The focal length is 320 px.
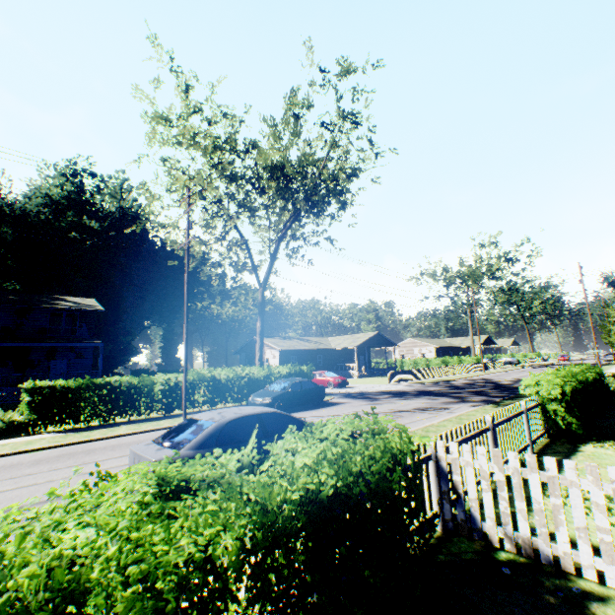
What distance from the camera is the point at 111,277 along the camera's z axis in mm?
48427

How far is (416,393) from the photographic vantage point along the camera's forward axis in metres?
22.4

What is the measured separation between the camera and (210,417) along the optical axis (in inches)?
249

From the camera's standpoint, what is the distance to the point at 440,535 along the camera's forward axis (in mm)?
4612

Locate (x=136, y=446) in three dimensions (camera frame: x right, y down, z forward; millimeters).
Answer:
(-3262, 2667, 6021)

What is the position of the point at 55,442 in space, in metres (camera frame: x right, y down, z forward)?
(-9.38, 5.02, 11.75)

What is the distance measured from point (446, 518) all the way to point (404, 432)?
7.60 ft

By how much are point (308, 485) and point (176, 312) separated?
65550 millimetres

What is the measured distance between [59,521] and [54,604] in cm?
33

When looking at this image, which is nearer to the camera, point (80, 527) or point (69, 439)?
point (80, 527)

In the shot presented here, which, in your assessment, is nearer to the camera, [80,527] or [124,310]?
[80,527]

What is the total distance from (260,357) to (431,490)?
20038 mm

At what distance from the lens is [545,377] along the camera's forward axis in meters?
9.35

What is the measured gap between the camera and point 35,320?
2889cm

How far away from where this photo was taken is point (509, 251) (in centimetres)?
5626

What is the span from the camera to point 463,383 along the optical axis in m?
28.3

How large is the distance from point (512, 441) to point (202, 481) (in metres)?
7.58

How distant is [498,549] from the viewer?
4.22 meters

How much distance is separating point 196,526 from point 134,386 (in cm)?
1717

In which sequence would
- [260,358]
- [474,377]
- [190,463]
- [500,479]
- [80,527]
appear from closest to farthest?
1. [80,527]
2. [190,463]
3. [500,479]
4. [260,358]
5. [474,377]

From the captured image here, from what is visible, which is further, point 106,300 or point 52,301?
point 106,300

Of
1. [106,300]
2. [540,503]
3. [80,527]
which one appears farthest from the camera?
[106,300]

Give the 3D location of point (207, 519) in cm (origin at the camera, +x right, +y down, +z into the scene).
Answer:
(-62, 132, 197)
